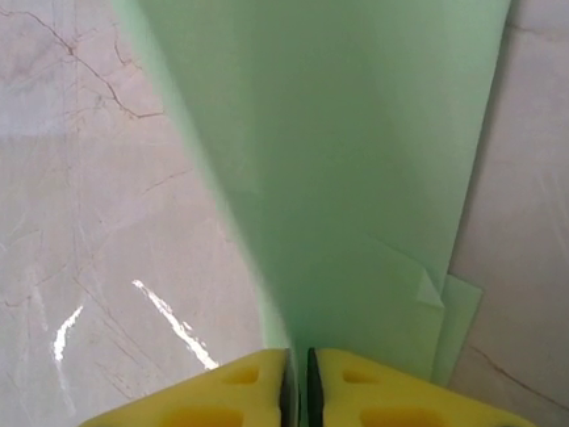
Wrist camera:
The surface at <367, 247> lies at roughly 8.8 centimetres from the camera.
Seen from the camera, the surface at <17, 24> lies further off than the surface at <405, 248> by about 6.5 centimetres.
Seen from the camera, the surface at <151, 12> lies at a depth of 11.3 centimetres.
